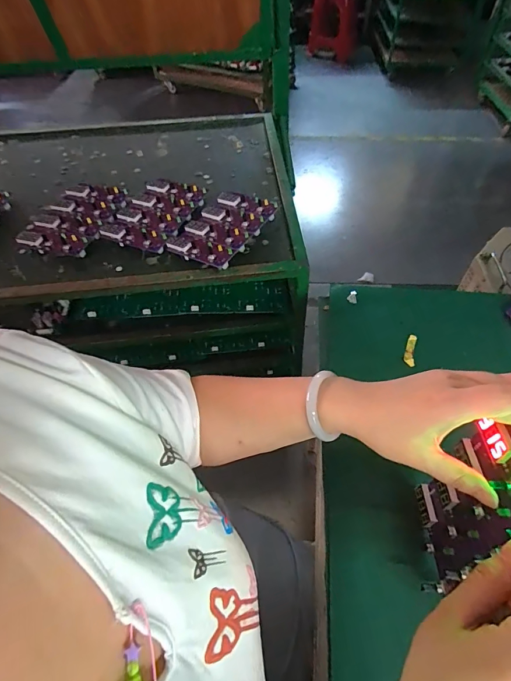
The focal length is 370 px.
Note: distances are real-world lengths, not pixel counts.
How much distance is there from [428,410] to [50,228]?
664 mm

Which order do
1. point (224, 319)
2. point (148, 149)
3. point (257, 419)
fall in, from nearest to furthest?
point (257, 419) → point (224, 319) → point (148, 149)

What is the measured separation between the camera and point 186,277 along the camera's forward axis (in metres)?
0.597

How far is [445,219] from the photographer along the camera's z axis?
186.8 cm

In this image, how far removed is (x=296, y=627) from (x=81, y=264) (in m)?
0.621

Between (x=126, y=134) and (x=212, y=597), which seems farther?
(x=126, y=134)

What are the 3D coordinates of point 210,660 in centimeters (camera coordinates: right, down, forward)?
(-2.8, 21.0, 25.7)

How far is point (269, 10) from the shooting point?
74.3 cm

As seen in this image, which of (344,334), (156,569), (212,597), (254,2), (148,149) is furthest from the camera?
(254,2)

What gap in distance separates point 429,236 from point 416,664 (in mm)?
1937

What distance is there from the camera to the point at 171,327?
709 mm

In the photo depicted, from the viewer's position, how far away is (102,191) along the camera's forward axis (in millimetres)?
709

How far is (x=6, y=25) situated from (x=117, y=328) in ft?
1.968

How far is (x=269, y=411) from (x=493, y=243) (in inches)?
33.60

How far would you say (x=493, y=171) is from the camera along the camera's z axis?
6.391 feet

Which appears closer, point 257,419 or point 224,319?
point 257,419

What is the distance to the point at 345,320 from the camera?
590 millimetres

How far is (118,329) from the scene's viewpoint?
0.714 meters

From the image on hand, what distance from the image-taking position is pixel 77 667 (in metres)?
0.194

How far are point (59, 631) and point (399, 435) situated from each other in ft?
0.758

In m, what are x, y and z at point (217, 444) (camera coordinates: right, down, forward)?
(-0.037, 0.103, 0.383)

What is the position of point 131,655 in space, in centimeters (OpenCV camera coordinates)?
(-6.7, 17.2, 21.6)
